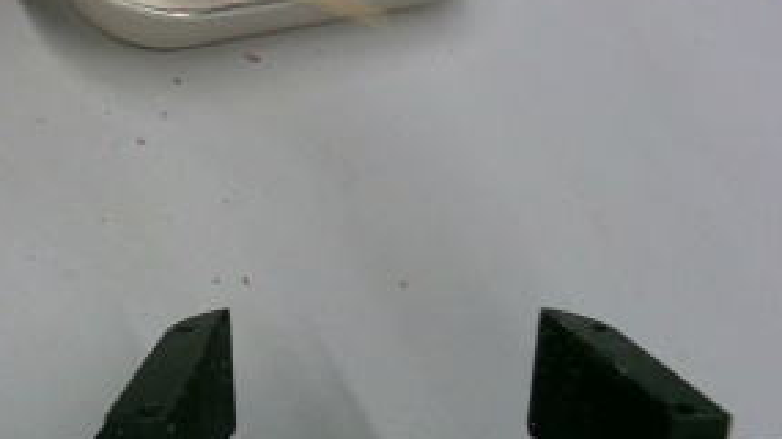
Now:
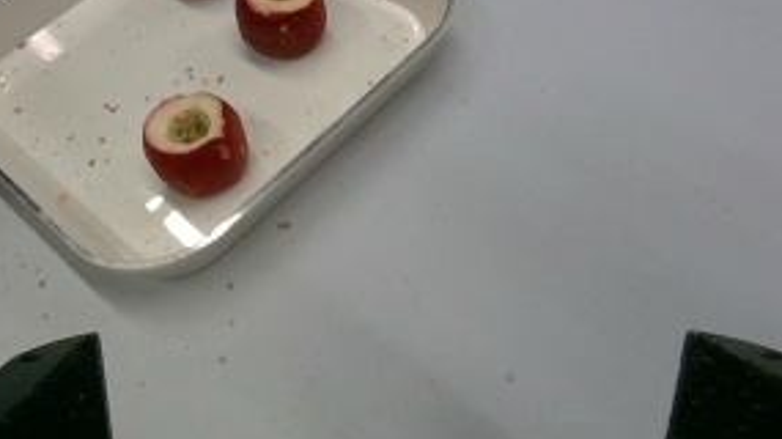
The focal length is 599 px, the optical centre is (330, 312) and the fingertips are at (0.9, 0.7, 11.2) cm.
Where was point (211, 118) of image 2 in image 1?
out of view
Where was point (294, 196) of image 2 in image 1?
[273, 37]
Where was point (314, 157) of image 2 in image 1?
[301, 8]
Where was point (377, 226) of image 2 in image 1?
[338, 105]
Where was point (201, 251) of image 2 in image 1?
[169, 20]
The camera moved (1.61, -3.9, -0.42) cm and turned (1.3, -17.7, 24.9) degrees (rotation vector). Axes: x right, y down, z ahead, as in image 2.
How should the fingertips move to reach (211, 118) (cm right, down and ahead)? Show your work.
In image 1: out of view, so can't triangulate
Estimated depth ~ 17.5 cm
Right of the camera = (x - centre x) * depth / focal length = (211 - 330) * 17.5 / 599 = -3.5 cm
Down from the camera = (y - centre y) * depth / focal length = (118 - 312) * 17.5 / 599 = -5.7 cm
From the fingertips = (right, down, depth) - fingertips = (-3.5, -5.7, 17.5) - (0.9, 0.7, 11.2) = (-4.4, -6.4, 6.3) cm
Would closing now pinch that exact spot? no
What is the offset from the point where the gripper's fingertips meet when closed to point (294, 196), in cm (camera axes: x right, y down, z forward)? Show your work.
In image 1: (273, 37)
Lens distortion: small
With the camera's turn undone = (273, 37) rotated by (-1.3, 17.7, -24.9) degrees = (347, 65)
Disparity in y = 65 - 196 = -131 px
Pixels from centre = 65 - 312 = -247 px
Depth = (focal length * move down - pixels from centre * move ahead) / disparity = (599 * (-3.9) - (-247) * (-0.42)) / (-131) = (-2336.1 - 103.74) / (-131) = -2439.84 / (-131) = 18.6 cm
Right of the camera = (x - centre x) * depth / focal length = (294 - 330) * 18.6 / 599 = -1.1 cm
Down from the camera = (y - centre y) * depth / focal length = (196 - 312) * 18.6 / 599 = -3.6 cm
From the fingertips = (right, down, depth) - fingertips = (-1.1, -3.6, 18.6) - (0.9, 0.7, 11.2) = (-2.0, -4.3, 7.4) cm
Would closing now pinch that exact spot? no
